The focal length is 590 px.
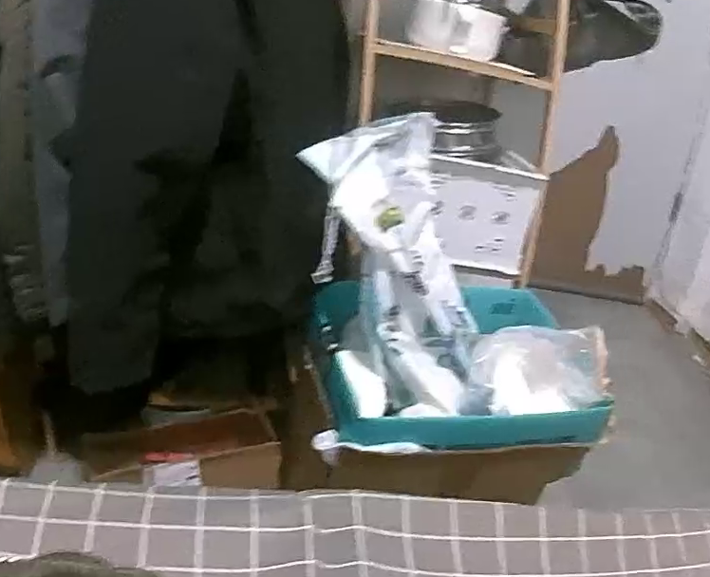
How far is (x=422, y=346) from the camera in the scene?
2.217ft

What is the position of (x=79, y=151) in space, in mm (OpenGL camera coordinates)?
(-256, 143, -509)

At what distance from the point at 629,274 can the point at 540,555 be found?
5.743ft

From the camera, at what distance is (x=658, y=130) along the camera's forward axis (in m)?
1.699

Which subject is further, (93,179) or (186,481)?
(186,481)

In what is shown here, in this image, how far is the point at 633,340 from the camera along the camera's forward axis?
5.628ft

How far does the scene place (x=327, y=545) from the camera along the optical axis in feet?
1.275

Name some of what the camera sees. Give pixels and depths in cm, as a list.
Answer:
- grey checked tablecloth (345,552): 38.5 cm

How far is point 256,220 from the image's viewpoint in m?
0.660

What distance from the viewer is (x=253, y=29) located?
58.0cm

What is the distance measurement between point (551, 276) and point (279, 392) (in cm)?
131.4

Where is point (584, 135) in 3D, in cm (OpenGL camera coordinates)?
(72.2, 50.0, -168.8)

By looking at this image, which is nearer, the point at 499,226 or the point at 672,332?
the point at 499,226

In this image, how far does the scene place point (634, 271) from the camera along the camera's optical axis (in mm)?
1938

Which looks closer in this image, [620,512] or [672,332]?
[620,512]

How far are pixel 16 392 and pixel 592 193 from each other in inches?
67.28

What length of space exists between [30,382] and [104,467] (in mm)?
203

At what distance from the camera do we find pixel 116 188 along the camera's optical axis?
512 millimetres
